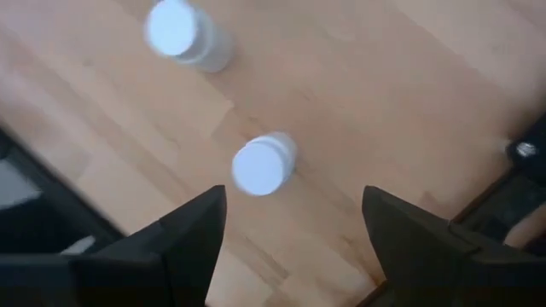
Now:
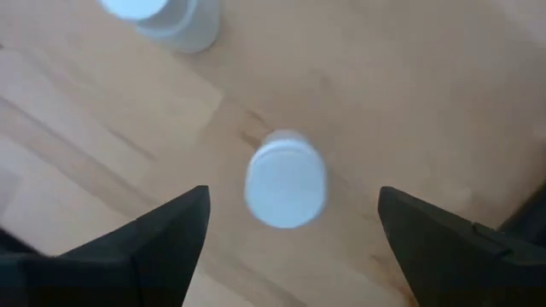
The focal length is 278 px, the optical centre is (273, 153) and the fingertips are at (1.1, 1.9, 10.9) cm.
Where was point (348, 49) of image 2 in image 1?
[324, 70]
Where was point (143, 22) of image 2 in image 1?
[179, 56]
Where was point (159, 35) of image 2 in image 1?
[188, 62]
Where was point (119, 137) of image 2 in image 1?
[159, 130]
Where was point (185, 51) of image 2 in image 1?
[207, 71]
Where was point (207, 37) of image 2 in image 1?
[223, 61]
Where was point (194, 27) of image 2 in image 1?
[213, 55]
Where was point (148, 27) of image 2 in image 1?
[182, 58]
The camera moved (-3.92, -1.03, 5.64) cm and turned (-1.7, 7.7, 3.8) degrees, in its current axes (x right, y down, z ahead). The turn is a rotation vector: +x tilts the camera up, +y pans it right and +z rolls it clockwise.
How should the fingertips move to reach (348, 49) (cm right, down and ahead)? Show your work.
In image 1: (324, 70)
Lens distortion: small
With the camera's turn undone = (324, 70) rotated by (1.7, -7.7, -3.8) degrees = (281, 60)
Shift in x = 281 - 348 = -67 px
Pixels from centre = 281 - 273 = 8 px
Depth = (focal length * move right - pixels from centre * move ahead) / shift = (278 * (-3.92) - 8 * 5.64) / (-67) = (-1089.76 - 45.12) / (-67) = -1134.88 / (-67) = 16.9 cm
Right of the camera = (x - centre x) * depth / focal length = (348 - 273) * 16.9 / 278 = 4.6 cm
Down from the camera = (y - centre y) * depth / focal length = (49 - 153) * 16.9 / 278 = -6.3 cm
From the fingertips = (right, down, depth) - fingertips = (4.6, -6.3, 16.9) - (1.1, 1.9, 10.9) = (3.5, -8.2, 6.0) cm
Between the fingers? no
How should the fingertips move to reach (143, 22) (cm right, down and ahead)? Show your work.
In image 1: (179, 56)
Lens distortion: small
With the camera's turn undone = (179, 56) rotated by (1.7, -7.7, -3.8) degrees = (127, 49)
Shift in y = 49 - 22 = 27 px
Pixels from centre = 49 - 153 = -104 px
Depth = (focal length * move down - pixels from centre * move ahead) / shift = (278 * (-1.03) - (-104) * 5.64) / 27 = (-286.34 - (-586.56)) / 27 = 300.22 / 27 = 11.1 cm
Right of the camera = (x - centre x) * depth / focal length = (143 - 273) * 11.1 / 278 = -5.2 cm
Down from the camera = (y - centre y) * depth / focal length = (22 - 153) * 11.1 / 278 = -5.2 cm
From the fingertips = (right, down, depth) - fingertips = (-5.2, -5.2, 11.1) - (1.1, 1.9, 10.9) = (-6.3, -7.1, 0.2) cm
Between the fingers? no
